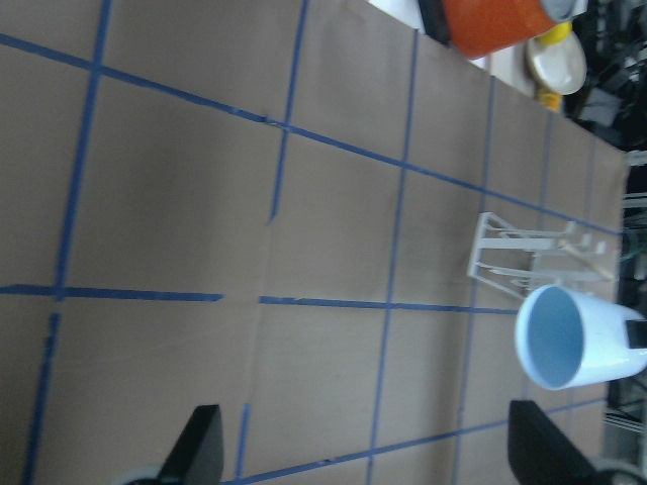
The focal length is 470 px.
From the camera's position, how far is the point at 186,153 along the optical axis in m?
0.56

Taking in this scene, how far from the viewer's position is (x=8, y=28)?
1.478 ft

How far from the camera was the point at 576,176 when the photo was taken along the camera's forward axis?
120.0 centimetres

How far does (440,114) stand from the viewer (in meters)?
0.85

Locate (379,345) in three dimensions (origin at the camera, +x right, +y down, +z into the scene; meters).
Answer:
(0.087, 0.166, 0.770)

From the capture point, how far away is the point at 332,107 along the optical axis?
69.9cm

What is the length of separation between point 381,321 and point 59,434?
1.552 feet

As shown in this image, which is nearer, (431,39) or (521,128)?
(431,39)

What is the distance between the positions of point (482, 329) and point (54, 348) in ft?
2.52

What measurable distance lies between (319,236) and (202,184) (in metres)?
0.19

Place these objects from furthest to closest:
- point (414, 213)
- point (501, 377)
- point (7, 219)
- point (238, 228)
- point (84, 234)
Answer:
point (501, 377) > point (414, 213) > point (238, 228) > point (84, 234) > point (7, 219)

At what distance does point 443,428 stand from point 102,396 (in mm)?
622

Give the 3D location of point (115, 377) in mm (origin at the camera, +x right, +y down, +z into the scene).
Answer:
(-231, 146, 514)

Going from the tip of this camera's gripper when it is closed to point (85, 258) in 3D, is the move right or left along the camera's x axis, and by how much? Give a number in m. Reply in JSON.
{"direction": "left", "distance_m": 0.267}

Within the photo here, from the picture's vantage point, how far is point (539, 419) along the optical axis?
0.426ft

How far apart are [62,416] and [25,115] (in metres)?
0.31

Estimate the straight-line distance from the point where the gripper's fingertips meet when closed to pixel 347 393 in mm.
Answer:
592

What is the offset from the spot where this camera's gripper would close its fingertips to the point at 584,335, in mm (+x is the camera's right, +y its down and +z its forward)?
(197, 17, 219)

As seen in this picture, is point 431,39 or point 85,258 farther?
point 431,39

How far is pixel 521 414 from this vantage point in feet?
0.45

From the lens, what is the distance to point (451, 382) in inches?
35.24

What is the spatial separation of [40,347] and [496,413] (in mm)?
876

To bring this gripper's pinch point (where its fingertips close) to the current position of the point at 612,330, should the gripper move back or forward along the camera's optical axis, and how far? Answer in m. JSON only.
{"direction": "forward", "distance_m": 0.232}

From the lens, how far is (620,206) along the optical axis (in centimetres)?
138.3

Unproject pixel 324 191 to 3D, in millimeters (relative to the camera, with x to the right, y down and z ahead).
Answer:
(-3, -78, 694)

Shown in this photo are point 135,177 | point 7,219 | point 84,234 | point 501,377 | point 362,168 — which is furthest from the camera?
point 501,377
